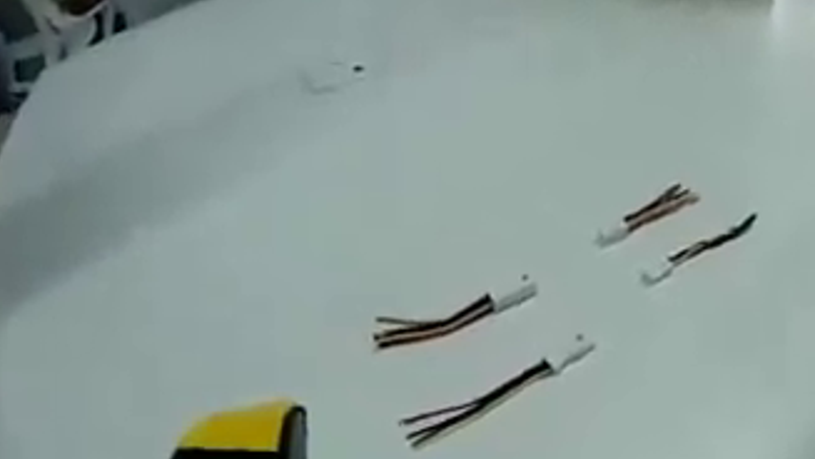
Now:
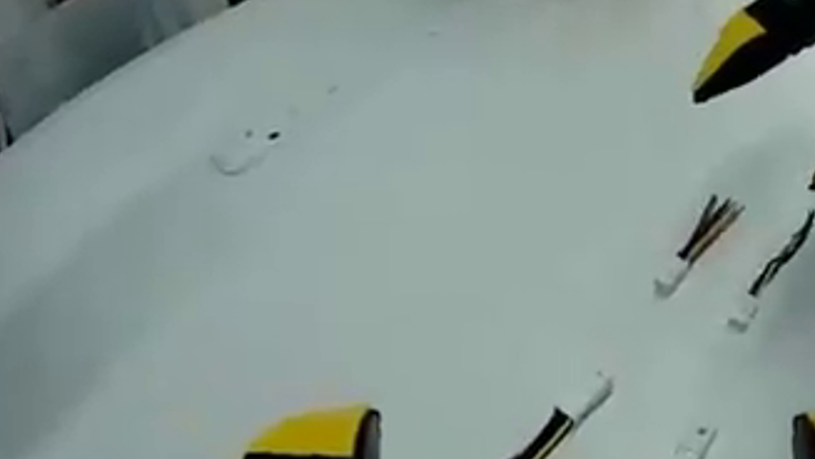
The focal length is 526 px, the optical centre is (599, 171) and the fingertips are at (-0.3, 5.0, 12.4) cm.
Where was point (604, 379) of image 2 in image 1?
[528, 283]
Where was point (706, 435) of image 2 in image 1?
[583, 343]
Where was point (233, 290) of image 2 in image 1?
[291, 175]
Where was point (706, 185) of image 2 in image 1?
[678, 174]
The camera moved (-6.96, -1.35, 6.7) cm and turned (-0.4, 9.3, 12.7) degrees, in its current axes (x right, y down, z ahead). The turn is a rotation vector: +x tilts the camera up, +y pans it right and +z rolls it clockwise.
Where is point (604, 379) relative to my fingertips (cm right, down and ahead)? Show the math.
Match in image 1: (528, 283)
Lens distortion: small
With the camera's turn undone = (528, 283) rotated by (0.4, -9.3, -12.7) degrees = (467, 306)
Parallax in x = 467 − 604 = -137 px
Pixels from centre = 467 − 599 = -132 px
Depth = (focal length × move right − pixels from centre × move ahead) ÷ parallax = (526 × (-6.96) − (-132) × 6.7) ÷ (-137) = (-3660.96 − (-884.4)) ÷ (-137) = -2776.56 ÷ (-137) = 20.3 cm
Right of the camera ≈ 0.2 cm
Down from the camera ≈ 8.5 cm
From the fingertips = (right, down, depth) − fingertips = (0.2, 8.5, 20.3) − (-0.3, 5.0, 12.4) = (0.5, 3.5, 7.9) cm
Is that point where the fingertips would close? no
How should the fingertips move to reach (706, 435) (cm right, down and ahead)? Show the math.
Match in image 1: (583, 343)
Lens distortion: significant, but it mostly cancels in the depth
With the camera's turn undone = (583, 343) rotated by (0.4, -9.3, -12.7) degrees = (536, 350)
Parallax in x = 536 − 706 = -170 px
Pixels from centre = 536 − 599 = -63 px
Depth = (focal length × move right − pixels from centre × move ahead) ÷ parallax = (526 × (-6.96) − (-63) × 6.7) ÷ (-170) = (-3660.96 − (-422.1)) ÷ (-170) = -3238.86 ÷ (-170) = 19.1 cm
Right of the camera ≈ 4.4 cm
Down from the camera ≈ 10.7 cm
From the fingertips = (right, down, depth) − fingertips = (4.4, 10.7, 19.1) − (-0.3, 5.0, 12.4) = (4.7, 5.7, 6.7) cm
Is that point where the fingertips would close? no
